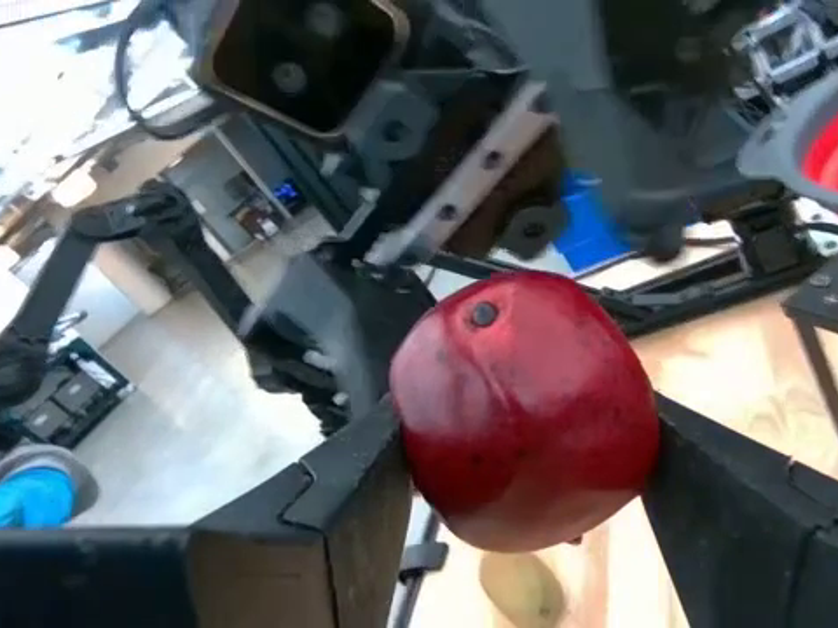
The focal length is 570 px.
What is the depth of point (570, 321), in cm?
8.7
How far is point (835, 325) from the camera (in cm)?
29.9
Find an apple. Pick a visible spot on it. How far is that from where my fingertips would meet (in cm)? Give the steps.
Where the fingertips would meet: pixel (518, 414), depth ≈ 10.9 cm
Apple: pixel (526, 419), depth ≈ 7.9 cm
Forward = object depth − fingertip depth = 7.9 − 10.9 = -3.0 cm
Right of the fingertips ≈ -0.2 cm
Down from the fingertips ≈ -0.4 cm
Straight-line distance = √(forward² + right² + down²) = √((-3.0)² + (-0.2)² + (-0.4)²) = 3.0 cm
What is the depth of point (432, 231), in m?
0.169
